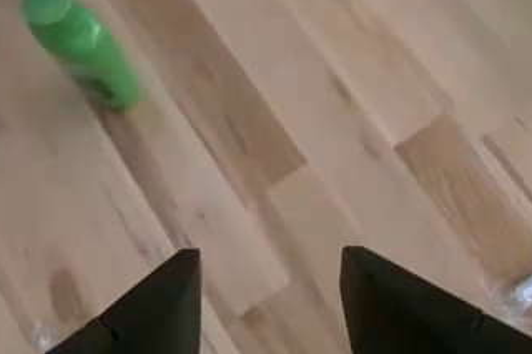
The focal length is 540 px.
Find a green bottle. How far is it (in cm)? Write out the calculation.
Pixel: (72, 34)
Opposite edges: (62, 62), (103, 25)
Apparent size = sqrt((103 - 62)^2 + (62 - 25)^2) = 55 px
True size: about 2.6 cm
Depth = focal length * true size / apparent size = 540 * 2.6 / 55 = 25.5 cm
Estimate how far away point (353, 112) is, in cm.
30.8
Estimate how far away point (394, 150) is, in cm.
30.1
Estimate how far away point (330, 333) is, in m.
0.281
